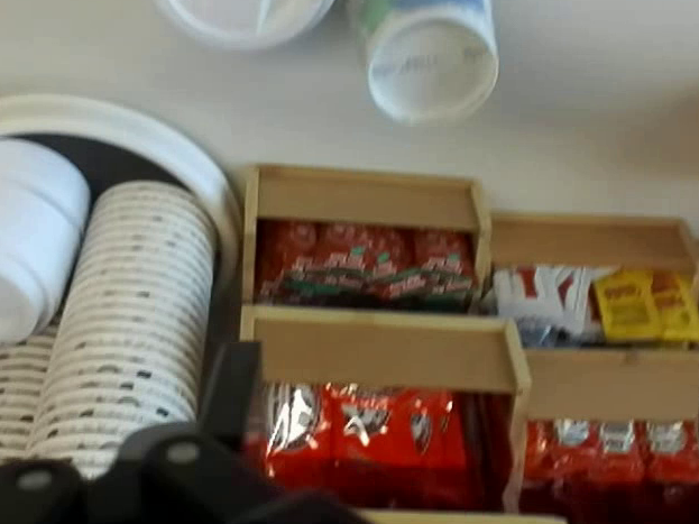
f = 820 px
distance from camera to the point at (590,134)? In centimeters, please. Just the number. -> 57.4
distance from camera to the point at (62,485)? In centimeters, please. Just the number. -> 10.5
distance from camera to the point at (223,331)? In centimeters, please. Just the number. -> 57.2
distance from camera to the point at (309,275)? In centimeters, please. Just the number. -> 53.5
distance from camera to the point at (567,384)? In centimeters, please. Just the number. -> 50.6
distance from camera to the point at (578,116)? In centimeters, please. Just the number. -> 56.2
Along the viewing direction, how far away is the point at (598,441)? In centimeters, please. Just the number. -> 52.4
